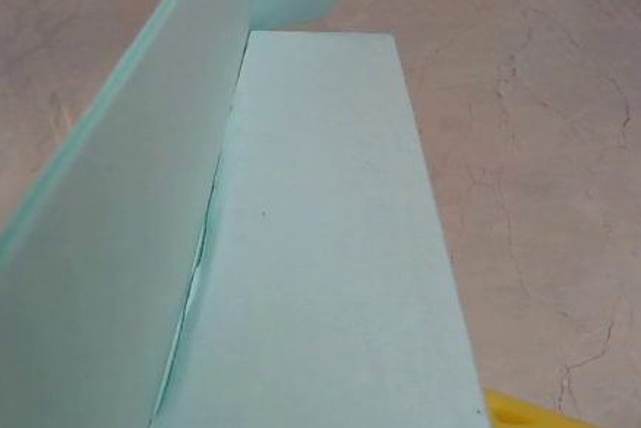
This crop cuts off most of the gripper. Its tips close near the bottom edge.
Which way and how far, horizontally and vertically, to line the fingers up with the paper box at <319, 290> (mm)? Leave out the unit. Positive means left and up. (0, 28)
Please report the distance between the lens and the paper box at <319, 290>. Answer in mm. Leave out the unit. 77
